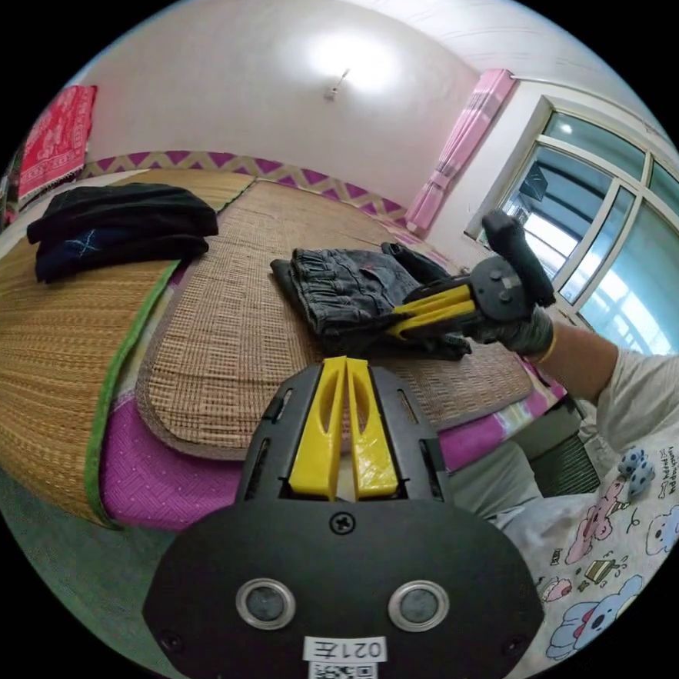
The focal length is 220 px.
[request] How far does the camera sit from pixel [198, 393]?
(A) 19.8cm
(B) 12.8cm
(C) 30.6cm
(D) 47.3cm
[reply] A
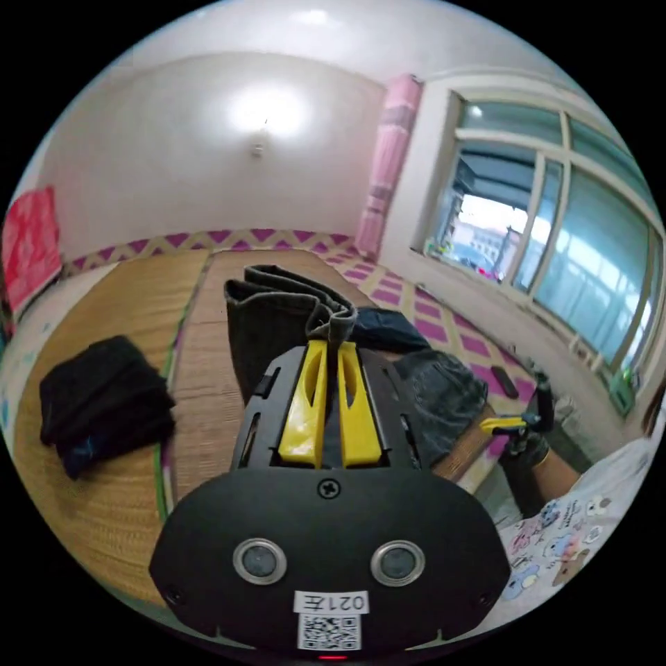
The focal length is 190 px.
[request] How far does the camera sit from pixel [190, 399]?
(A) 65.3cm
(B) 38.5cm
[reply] B
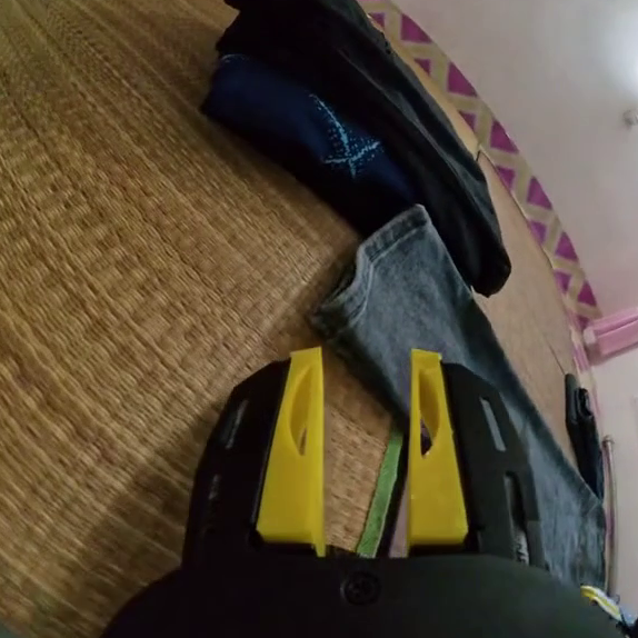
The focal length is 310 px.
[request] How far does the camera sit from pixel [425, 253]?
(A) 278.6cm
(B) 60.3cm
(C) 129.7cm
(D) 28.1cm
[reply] D
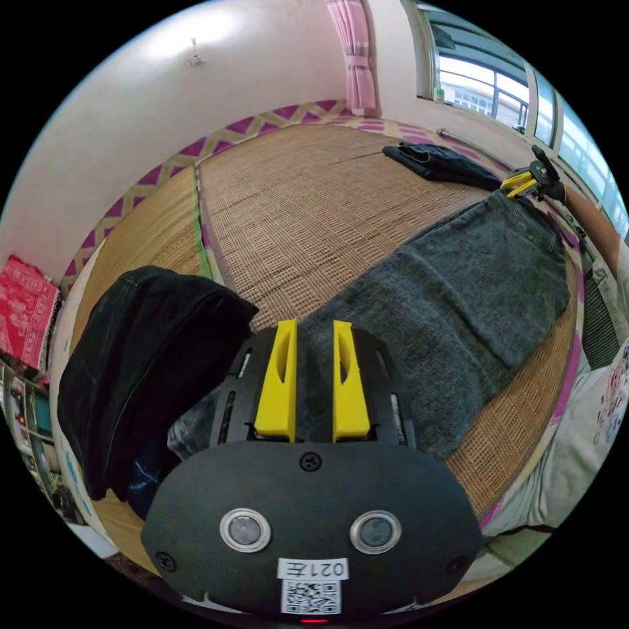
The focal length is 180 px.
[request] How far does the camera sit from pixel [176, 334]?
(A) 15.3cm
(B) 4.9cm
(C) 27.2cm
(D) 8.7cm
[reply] A
